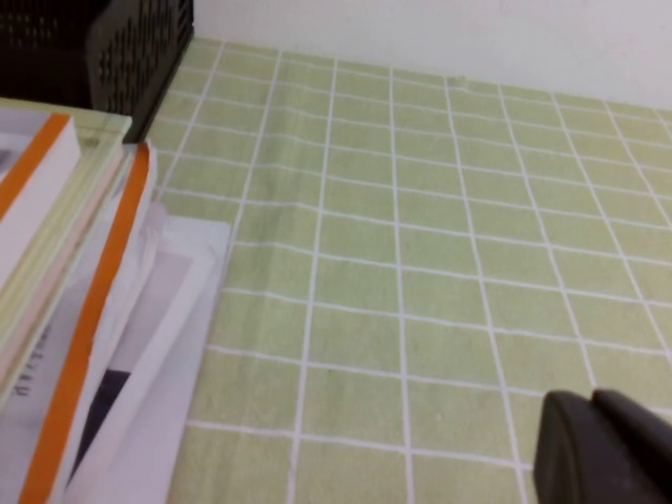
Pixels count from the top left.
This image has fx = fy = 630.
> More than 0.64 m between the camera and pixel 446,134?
nope
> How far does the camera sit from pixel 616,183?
about 0.475 m
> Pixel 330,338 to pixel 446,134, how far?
about 0.237 m
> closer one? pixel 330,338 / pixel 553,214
pixel 330,338
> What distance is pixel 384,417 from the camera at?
about 0.292 m
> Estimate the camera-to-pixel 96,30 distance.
about 0.305 m
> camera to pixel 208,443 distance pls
about 0.269 m
